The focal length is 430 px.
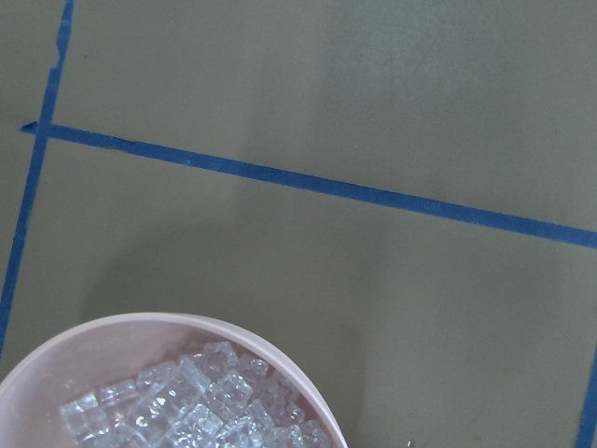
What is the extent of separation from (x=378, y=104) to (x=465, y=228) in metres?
0.100

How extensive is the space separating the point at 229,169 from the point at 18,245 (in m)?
0.168

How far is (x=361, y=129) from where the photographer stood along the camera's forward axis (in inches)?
11.38

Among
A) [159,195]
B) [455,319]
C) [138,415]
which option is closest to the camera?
[138,415]

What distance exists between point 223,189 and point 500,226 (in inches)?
7.28

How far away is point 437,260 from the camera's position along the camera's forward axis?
0.282m

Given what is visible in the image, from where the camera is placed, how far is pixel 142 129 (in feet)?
1.007

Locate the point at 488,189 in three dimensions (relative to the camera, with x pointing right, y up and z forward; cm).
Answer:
(12.2, 2.1, 27.9)

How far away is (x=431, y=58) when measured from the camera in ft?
0.935

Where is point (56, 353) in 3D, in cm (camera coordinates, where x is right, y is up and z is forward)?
(-12.3, -6.6, 21.7)

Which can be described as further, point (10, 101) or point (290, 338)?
point (10, 101)

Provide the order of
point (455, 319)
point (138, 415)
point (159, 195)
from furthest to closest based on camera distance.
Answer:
point (159, 195) → point (455, 319) → point (138, 415)

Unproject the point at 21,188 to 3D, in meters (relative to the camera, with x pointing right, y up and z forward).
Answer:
(-0.205, 0.025, 0.317)

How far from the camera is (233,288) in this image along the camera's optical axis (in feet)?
0.972

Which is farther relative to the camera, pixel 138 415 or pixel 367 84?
pixel 367 84

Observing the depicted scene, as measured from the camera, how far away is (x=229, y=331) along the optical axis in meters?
0.200

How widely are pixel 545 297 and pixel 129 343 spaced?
0.261 m

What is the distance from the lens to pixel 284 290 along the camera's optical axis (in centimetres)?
29.2

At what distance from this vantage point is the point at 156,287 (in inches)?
11.93

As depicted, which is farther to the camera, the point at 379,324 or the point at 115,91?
the point at 115,91

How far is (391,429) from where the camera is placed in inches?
11.12

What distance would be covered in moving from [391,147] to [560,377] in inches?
7.12

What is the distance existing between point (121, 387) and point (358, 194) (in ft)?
0.651
